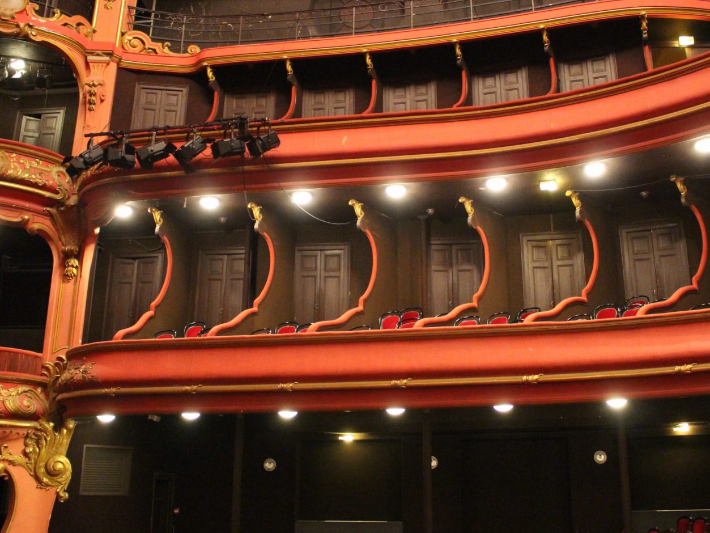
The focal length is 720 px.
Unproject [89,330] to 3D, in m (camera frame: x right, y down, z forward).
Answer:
(-4.18, 1.01, 11.56)

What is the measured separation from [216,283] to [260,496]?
3.31m

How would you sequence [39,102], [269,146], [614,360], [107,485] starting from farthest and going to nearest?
1. [39,102]
2. [107,485]
3. [269,146]
4. [614,360]

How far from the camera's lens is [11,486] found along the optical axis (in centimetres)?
933

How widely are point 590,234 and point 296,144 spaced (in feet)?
13.8

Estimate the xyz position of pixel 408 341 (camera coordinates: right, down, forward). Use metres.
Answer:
(0.59, 0.83, 7.98)

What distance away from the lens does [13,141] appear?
10.4 metres

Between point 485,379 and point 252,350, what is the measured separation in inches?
105

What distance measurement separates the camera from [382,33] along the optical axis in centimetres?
1140

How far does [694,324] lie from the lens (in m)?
7.01

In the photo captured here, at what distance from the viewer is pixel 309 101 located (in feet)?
40.3

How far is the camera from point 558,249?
35.0 feet

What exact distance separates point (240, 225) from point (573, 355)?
586 cm

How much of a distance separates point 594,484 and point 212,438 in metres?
5.74

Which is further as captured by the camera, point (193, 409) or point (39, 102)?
point (39, 102)

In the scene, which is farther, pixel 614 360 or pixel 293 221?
pixel 293 221

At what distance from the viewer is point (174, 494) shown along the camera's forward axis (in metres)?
11.3

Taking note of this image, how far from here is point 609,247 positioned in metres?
10.0

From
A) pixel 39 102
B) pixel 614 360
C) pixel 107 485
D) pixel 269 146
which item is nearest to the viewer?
pixel 614 360

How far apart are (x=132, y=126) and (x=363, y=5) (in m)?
4.25

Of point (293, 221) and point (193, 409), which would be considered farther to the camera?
point (293, 221)

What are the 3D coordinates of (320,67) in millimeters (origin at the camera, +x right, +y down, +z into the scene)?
(-575, -3328, 12061)

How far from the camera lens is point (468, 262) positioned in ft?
35.9
